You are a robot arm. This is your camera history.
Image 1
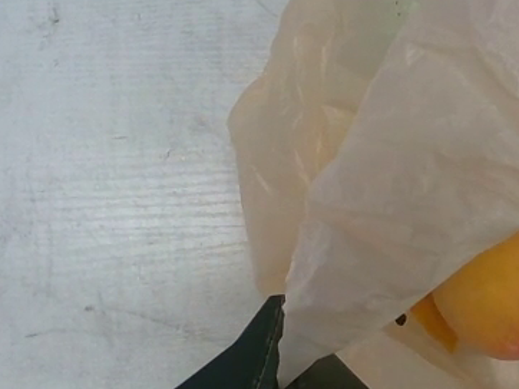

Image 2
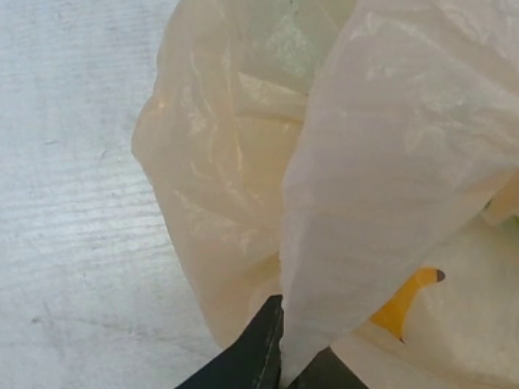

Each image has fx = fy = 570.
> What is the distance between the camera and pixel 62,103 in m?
approximately 0.289 meters
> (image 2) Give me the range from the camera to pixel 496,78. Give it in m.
approximately 0.124 meters
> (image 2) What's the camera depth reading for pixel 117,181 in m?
approximately 0.287 meters
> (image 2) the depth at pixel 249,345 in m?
approximately 0.106 meters
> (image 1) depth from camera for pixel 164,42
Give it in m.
approximately 0.300 meters
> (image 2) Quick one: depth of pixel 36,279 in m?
approximately 0.280 meters
